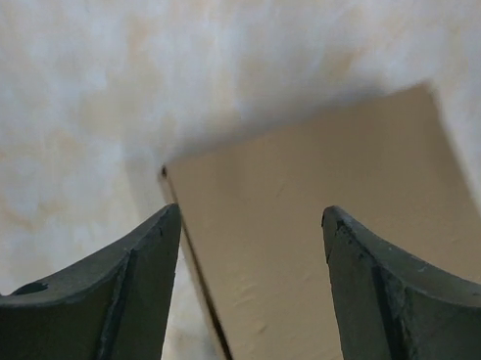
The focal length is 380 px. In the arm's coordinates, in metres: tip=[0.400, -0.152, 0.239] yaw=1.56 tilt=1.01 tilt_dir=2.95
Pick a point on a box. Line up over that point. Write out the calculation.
Box: at (376, 158)
Going straight down, the gripper lands at: (204, 214)
Error right in the picture: about 0.150 m
Error up in the picture: about 0.047 m
Picture right, in the arm's axes = (cos(yaw), sin(yaw)) = (cos(1.56), sin(1.56)) = (0.011, 1.000)
Picture up, in the arm's axes = (-sin(yaw), cos(yaw)) = (-1.000, 0.011)
Move = error right * picture right + error up * picture up = 0.150 * (0.011, 1.000) + 0.047 * (-1.000, 0.011) = (-0.045, 0.151) m
Target = tip + move = (0.400, -0.152) + (-0.045, 0.151) = (0.355, -0.001) m
Distance to move = sqrt((-0.045)^2 + 0.151^2) = 0.158 m
Lined up to begin with (within 0.02 m)? 0.158 >= 0.02, so no
